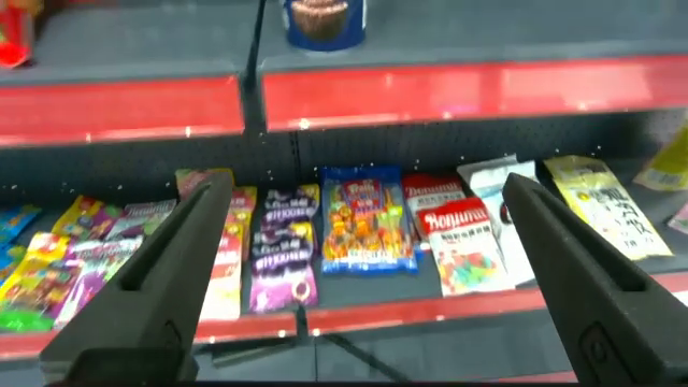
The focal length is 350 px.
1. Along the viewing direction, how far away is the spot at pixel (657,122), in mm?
Depth: 727 mm.
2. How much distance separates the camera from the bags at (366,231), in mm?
Close to 615 mm.
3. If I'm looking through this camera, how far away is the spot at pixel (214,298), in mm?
It's roughly 560 mm from the lens.
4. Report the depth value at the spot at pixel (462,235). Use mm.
Maybe 606 mm.
